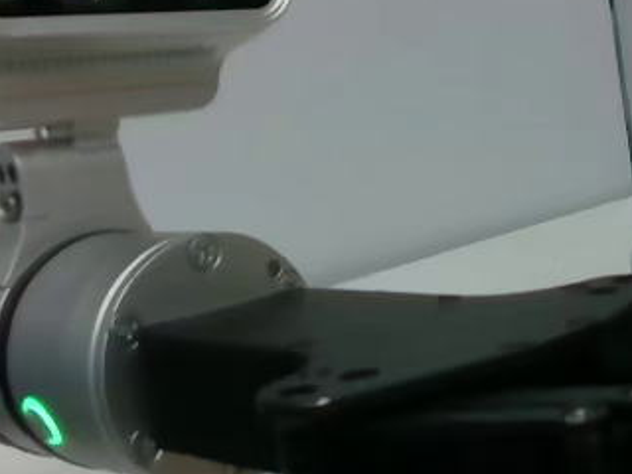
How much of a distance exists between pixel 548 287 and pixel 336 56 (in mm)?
211

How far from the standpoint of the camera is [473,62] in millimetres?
837

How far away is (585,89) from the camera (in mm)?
865

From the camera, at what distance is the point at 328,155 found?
82.9cm

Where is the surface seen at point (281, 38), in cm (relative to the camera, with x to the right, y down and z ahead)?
(-2.2, -13.1, 79.9)

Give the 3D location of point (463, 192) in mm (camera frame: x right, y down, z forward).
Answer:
(106, -33, 863)

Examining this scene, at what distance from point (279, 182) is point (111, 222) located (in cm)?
54.5

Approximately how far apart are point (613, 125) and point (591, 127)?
1.8 cm

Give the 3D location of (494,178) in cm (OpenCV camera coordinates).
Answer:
(13.0, -4.3, 86.6)

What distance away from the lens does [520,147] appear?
864mm

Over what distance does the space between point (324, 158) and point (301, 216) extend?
0.04 meters

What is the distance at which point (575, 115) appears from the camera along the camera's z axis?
86.8 cm

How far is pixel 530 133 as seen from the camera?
863mm

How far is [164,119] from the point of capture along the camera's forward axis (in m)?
0.80

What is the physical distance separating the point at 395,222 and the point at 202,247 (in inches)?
23.72

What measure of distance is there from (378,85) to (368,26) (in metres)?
0.04

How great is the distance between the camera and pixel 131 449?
243 mm

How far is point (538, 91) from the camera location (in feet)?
2.81
